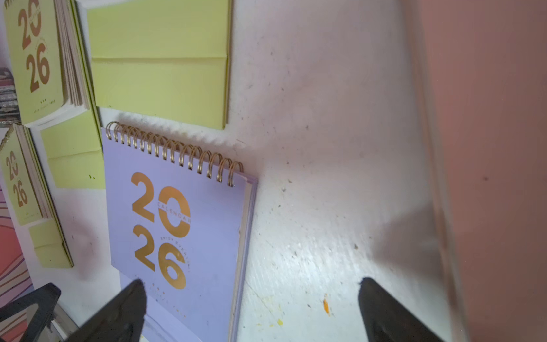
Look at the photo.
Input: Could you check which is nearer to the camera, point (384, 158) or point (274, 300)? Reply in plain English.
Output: Point (384, 158), it seems.
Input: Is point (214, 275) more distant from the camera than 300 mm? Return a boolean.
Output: False
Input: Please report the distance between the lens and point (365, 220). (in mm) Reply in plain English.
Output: It's roughly 112 mm from the lens.
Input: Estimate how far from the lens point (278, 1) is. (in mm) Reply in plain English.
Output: Around 109 mm.
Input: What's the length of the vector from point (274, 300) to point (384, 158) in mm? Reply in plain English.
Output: My estimate is 107 mm.
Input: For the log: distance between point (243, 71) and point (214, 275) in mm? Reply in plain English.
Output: Roughly 127 mm.
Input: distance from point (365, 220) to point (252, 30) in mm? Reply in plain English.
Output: approx 110 mm
